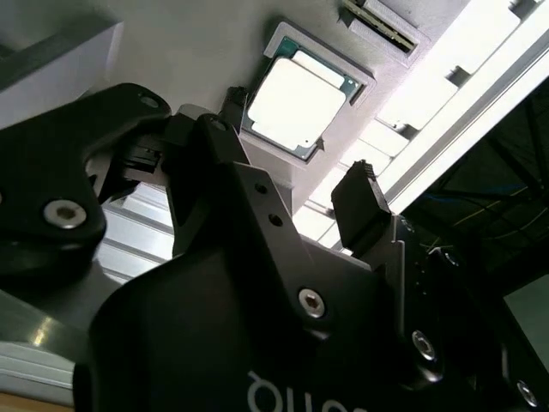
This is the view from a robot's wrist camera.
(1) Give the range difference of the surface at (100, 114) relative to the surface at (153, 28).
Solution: -81 millimeters
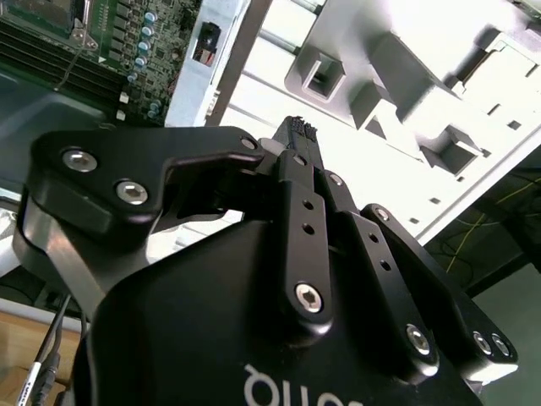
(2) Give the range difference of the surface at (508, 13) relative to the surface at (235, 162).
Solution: 176 millimeters
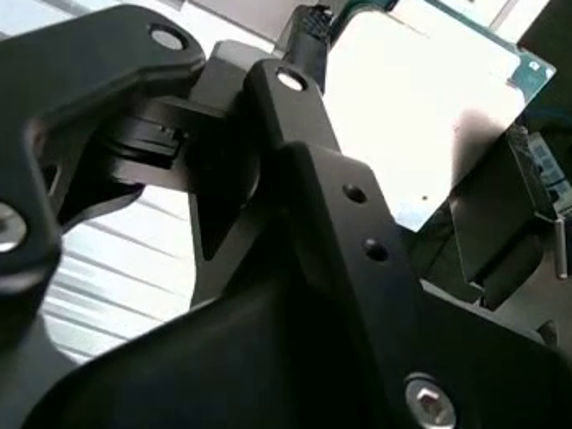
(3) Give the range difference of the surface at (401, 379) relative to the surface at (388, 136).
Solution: -81 millimeters
